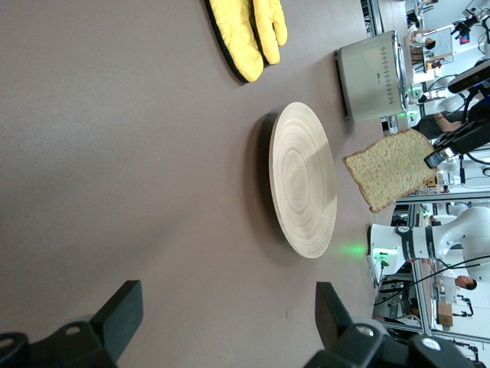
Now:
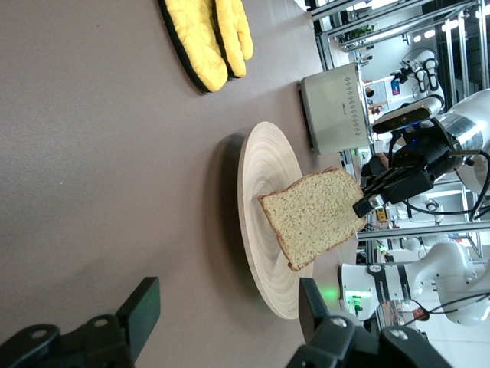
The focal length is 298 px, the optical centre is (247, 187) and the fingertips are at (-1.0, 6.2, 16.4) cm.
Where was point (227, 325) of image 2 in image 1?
[260, 257]
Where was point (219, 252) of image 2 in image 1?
[255, 205]
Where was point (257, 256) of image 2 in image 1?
[285, 210]
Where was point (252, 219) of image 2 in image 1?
[281, 182]
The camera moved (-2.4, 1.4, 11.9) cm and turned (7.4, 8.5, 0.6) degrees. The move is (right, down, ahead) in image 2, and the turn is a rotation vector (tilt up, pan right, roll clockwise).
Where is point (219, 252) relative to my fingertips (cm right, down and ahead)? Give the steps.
Match in image 1: (255, 205)
Lens distortion: small
With the camera's turn undone = (255, 205) rotated by (-7.4, -8.5, -0.6) degrees = (211, 245)
Disparity in x = 211 - 219 = -8 px, too small to triangulate
Estimated depth: about 35.7 cm
Right of the camera = (x - centre x) * depth / focal length = (219 - 247) * 35.7 / 298 = -3.4 cm
Down from the camera = (y - centre y) * depth / focal length = (252 - 187) * 35.7 / 298 = 7.8 cm
Offset = (right, down, depth) - fingertips = (-3.4, 7.8, 35.7) - (-1.0, 6.2, 16.4) = (-2.4, 1.6, 19.3) cm
If I closed now, would that point be between the fingertips? no
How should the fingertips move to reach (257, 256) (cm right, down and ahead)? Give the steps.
Match in image 1: (285, 210)
Lens distortion: small
With the camera's turn undone = (285, 210) rotated by (-7.4, -8.5, -0.6) degrees = (241, 249)
Disparity in x = 241 - 257 = -16 px
Pixels from centre = 241 - 247 = -6 px
Depth = (focal length * move right - pixels from centre * move ahead) / disparity = (298 * (-2.4) - (-6) * 11.9) / (-16) = (-715.2 - (-71.4)) / (-16) = -643.8 / (-16) = 40.2 cm
Right of the camera = (x - centre x) * depth / focal length = (257 - 247) * 40.2 / 298 = 1.3 cm
Down from the camera = (y - centre y) * depth / focal length = (256 - 187) * 40.2 / 298 = 9.3 cm
Offset = (right, down, depth) - fingertips = (1.3, 9.3, 40.2) - (-1.0, 6.2, 16.4) = (2.3, 3.1, 23.8) cm
If I closed now, would that point be between the fingertips? no
